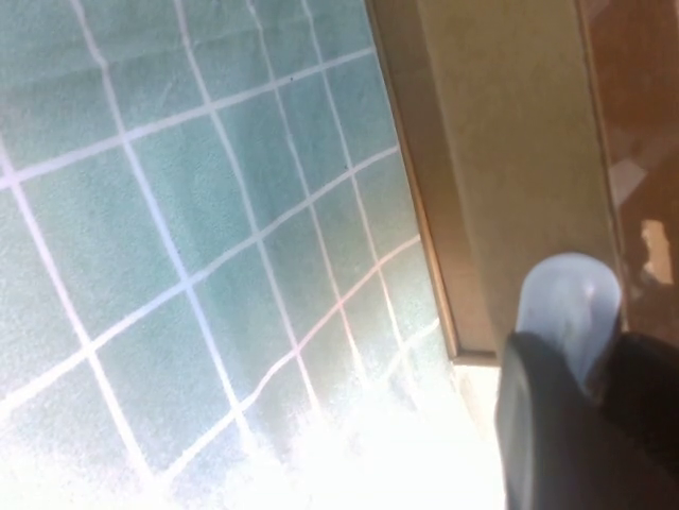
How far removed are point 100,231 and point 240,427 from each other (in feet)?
0.283

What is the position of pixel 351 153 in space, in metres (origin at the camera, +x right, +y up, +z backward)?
(0.010, 0.050, -0.297)

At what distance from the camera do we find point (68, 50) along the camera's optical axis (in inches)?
7.08

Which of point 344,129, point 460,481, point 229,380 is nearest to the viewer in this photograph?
point 229,380

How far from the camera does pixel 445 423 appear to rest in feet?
1.194

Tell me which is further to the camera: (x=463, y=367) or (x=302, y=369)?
(x=463, y=367)

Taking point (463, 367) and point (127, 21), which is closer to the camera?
point (127, 21)

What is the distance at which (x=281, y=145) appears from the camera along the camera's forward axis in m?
0.256

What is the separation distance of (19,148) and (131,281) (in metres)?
0.048

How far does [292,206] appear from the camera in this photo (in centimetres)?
25.9

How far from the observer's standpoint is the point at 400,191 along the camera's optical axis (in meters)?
0.333

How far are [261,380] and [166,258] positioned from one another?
6.2 centimetres

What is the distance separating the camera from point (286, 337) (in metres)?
0.251

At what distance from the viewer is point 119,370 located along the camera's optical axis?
0.617 feet

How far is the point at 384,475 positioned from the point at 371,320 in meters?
0.074

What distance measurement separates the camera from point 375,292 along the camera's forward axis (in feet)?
1.013

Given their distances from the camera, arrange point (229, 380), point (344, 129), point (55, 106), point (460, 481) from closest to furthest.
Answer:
point (55, 106)
point (229, 380)
point (344, 129)
point (460, 481)

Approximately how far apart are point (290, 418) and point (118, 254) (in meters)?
0.099

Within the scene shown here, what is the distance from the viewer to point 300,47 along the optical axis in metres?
0.269

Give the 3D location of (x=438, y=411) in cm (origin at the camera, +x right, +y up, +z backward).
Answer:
(6.0, -8.3, -35.8)

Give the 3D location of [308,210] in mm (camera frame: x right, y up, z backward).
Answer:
(-9, 22, -267)

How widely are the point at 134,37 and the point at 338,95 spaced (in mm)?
112

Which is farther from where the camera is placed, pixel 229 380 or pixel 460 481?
pixel 460 481
